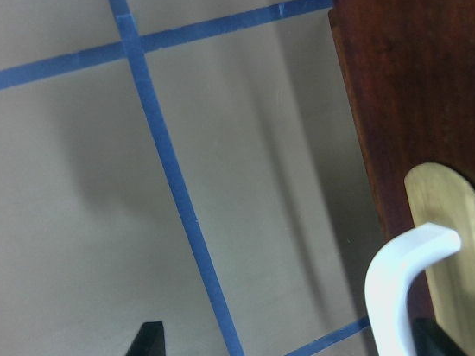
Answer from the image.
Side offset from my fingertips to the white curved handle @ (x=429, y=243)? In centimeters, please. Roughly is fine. Probably 6 cm to the right.
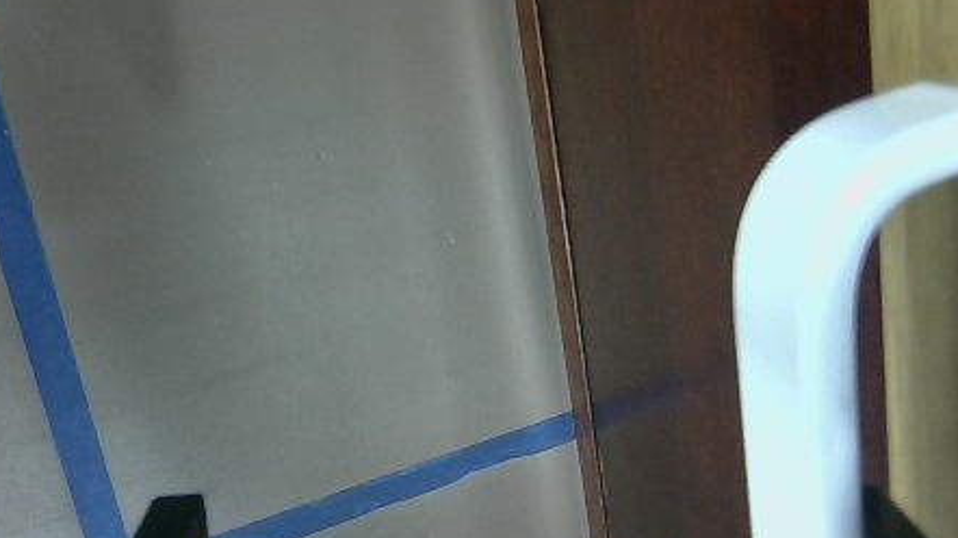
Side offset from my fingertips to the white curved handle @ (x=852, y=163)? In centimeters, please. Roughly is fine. Probably 4 cm to the right.
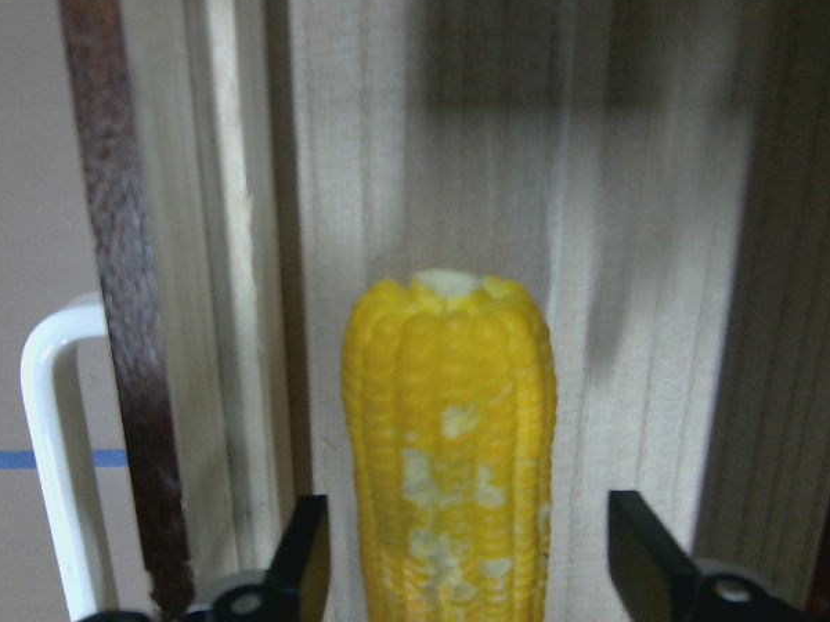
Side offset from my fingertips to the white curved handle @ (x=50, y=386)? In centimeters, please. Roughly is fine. Probably 10 cm to the left.
